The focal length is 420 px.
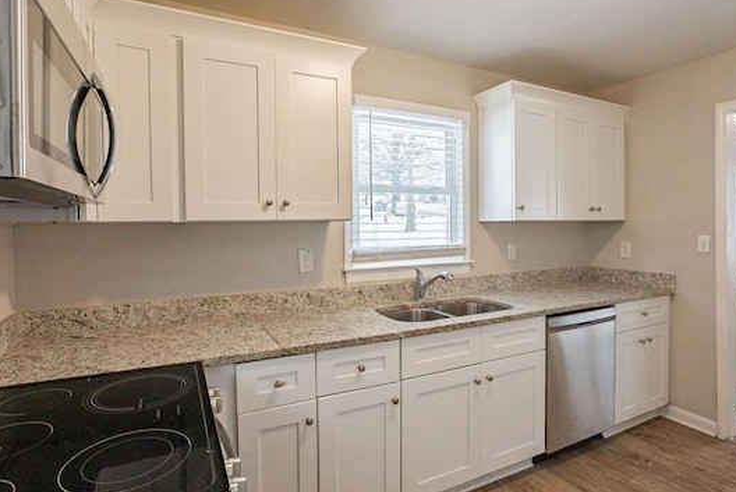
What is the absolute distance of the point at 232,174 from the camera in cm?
183

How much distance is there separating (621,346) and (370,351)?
179 centimetres

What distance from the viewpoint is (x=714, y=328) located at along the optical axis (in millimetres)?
2689

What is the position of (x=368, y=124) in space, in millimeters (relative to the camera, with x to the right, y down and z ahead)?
(6, -716, 2472)

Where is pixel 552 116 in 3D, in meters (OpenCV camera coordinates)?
(1.22, -0.86, 2.75)

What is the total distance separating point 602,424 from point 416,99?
2.28m

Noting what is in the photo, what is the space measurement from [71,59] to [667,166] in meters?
3.38

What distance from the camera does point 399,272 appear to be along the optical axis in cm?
258

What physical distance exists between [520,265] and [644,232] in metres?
0.94

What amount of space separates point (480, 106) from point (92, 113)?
7.80 ft

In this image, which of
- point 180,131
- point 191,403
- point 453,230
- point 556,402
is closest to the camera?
point 191,403

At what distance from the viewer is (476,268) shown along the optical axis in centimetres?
287

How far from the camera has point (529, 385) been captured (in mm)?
2255

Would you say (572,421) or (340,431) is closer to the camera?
(340,431)

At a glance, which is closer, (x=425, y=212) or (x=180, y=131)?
(x=180, y=131)

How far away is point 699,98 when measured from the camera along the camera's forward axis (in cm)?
271

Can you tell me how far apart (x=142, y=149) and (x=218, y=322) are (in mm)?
839

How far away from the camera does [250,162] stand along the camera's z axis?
1864mm

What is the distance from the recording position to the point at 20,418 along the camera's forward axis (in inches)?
42.6

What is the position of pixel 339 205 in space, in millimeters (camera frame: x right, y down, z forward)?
(-139, -200, 2074)

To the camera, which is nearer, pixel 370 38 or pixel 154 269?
pixel 154 269

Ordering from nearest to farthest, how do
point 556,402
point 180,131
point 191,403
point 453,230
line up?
point 191,403
point 180,131
point 556,402
point 453,230

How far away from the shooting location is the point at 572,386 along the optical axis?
2.40 m
